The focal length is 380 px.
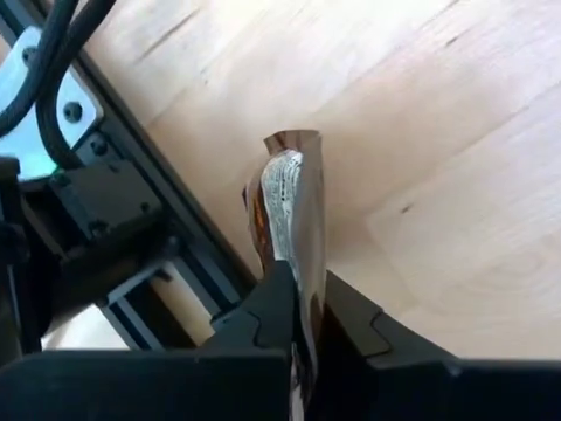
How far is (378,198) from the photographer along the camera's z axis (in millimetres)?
176

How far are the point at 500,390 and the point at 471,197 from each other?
0.480 ft

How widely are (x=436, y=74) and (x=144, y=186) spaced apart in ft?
0.43

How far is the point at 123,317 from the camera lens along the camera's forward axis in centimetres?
19.6

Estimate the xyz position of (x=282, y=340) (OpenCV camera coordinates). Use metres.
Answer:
(0.000, 0.021, 0.062)

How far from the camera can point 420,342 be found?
0.210 feet

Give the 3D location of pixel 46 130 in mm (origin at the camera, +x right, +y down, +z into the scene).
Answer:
(-92, -31, 140)

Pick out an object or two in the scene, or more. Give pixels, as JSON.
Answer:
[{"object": "crinkly reddish packet", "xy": [286, 211]}]

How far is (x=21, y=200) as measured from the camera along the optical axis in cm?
9.9

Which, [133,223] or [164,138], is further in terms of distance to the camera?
[164,138]

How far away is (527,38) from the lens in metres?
0.15

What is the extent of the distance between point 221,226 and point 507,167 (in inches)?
5.13

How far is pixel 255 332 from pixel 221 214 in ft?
0.43

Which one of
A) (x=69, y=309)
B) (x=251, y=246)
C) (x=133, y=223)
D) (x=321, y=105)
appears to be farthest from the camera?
(x=251, y=246)

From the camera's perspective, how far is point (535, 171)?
159 millimetres

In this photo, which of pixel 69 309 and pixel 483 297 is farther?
pixel 483 297

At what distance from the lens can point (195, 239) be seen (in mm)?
176

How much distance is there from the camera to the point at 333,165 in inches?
6.92
